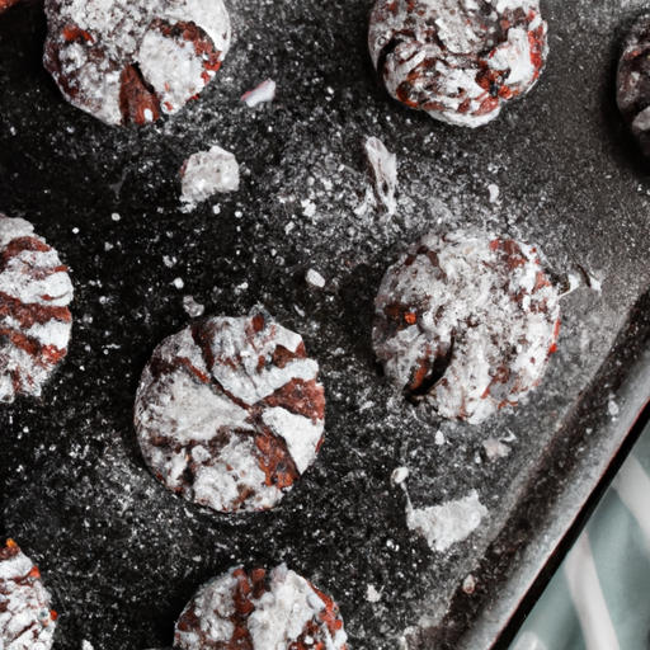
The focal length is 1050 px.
The z-distance from the camera to the surface at 182,405 is 10.6 in.
Measured point to point, the round cookie at 231,413 and the surface at 490,216 are 3.6 in apart.
The camera's distance to the round cookie at 231,413 comes out to 10.7 in.
The estimated depth of the surface at 490,216 from the camera is 11.6 in.
The surface at 368,556 sits 11.4 in from the camera.
